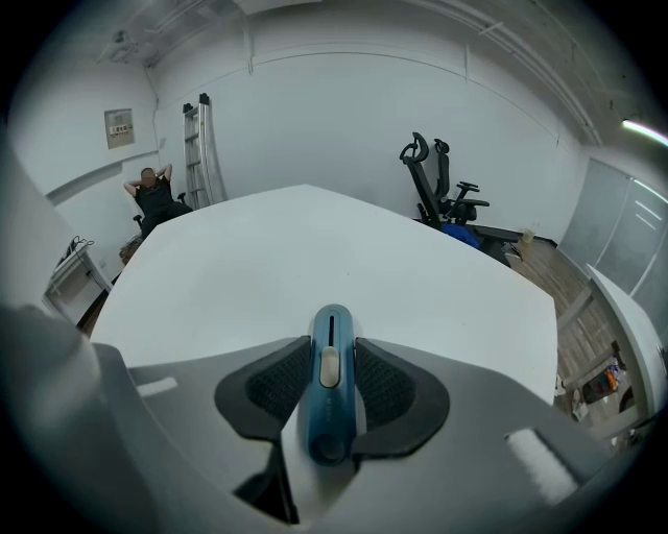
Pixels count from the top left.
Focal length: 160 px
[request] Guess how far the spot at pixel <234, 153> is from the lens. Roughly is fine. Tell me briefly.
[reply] From where the picture was taken, the spot at pixel <234, 153> is about 5.0 meters away.
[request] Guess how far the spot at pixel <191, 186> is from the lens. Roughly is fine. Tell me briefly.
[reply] From where the picture was taken, the spot at pixel <191, 186> is about 5.1 meters away.
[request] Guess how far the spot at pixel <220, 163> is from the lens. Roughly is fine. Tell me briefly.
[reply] From where the picture was taken, the spot at pixel <220, 163> is about 5.2 meters away.
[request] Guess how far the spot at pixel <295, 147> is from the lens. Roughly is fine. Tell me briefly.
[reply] From where the picture was taken, the spot at pixel <295, 147> is about 5.0 meters away.
